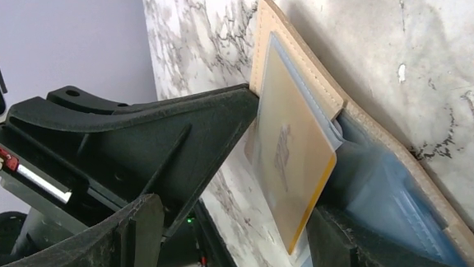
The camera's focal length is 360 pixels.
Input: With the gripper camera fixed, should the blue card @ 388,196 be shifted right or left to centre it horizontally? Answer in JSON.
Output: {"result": "left"}
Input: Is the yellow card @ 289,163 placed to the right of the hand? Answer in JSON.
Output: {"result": true}
